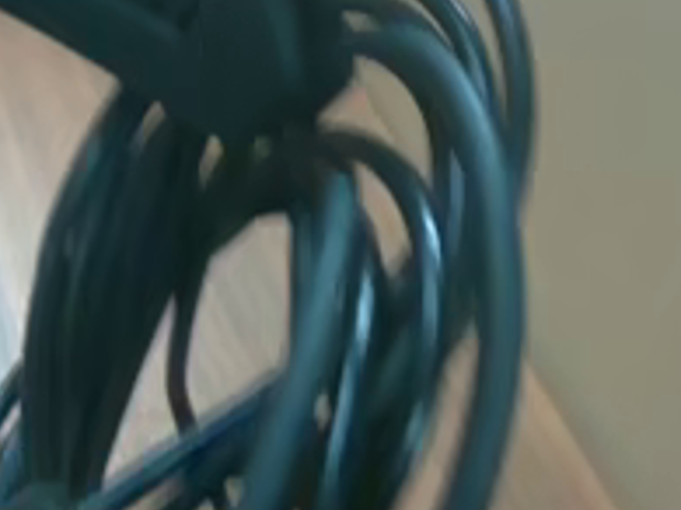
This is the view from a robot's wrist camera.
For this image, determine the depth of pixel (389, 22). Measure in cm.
The camera is 14.4 centimeters from pixel (389, 22).

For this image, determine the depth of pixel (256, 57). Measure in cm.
The camera is 14.1 centimeters from pixel (256, 57).

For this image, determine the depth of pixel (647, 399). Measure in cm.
The camera is 77.7 centimeters from pixel (647, 399).

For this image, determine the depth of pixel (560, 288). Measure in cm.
The camera is 83.8 centimeters from pixel (560, 288).

